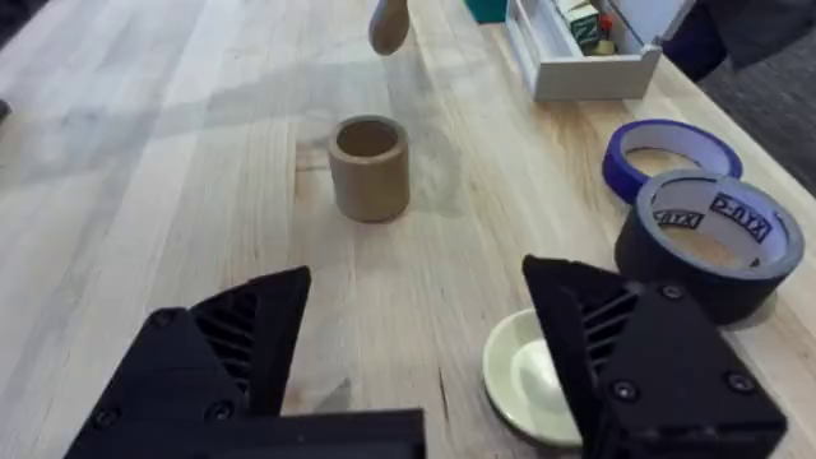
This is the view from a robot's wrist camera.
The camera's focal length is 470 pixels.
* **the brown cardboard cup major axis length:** 7.9 cm.
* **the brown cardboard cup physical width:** 5.4 cm.
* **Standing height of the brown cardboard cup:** 5.6 cm.
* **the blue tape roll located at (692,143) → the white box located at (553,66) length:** 13.8 cm.
